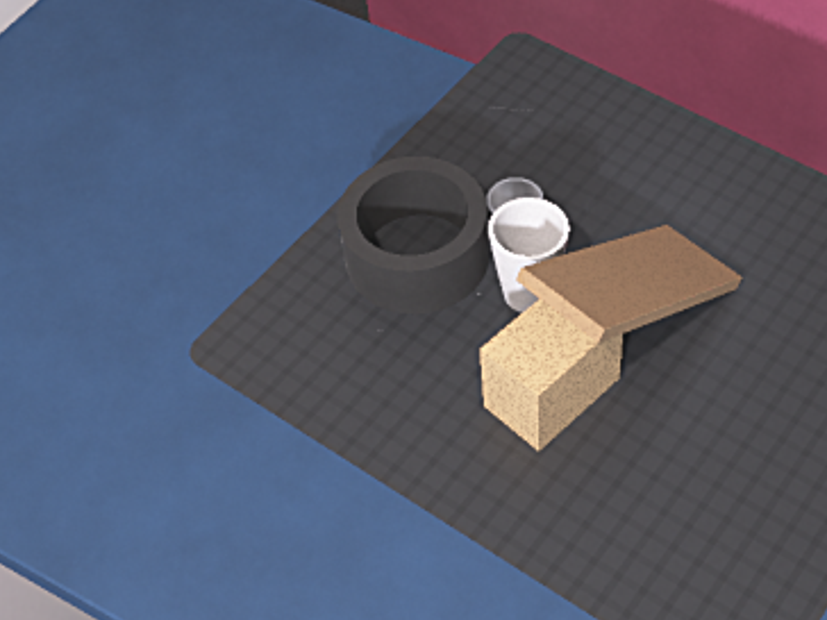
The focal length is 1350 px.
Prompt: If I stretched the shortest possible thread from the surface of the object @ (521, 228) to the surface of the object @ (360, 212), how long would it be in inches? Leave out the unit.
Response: 0.4

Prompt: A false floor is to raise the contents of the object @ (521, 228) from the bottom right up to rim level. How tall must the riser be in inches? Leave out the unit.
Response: 2.6

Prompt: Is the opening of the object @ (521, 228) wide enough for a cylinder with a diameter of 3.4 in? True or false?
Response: false

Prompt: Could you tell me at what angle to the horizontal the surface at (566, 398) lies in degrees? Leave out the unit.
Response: 90

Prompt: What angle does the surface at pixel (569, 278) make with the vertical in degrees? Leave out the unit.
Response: 59

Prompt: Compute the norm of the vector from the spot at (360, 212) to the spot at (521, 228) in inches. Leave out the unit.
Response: 4.5

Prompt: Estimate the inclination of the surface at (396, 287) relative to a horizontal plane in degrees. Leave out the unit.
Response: 90

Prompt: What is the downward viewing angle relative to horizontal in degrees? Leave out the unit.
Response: 53

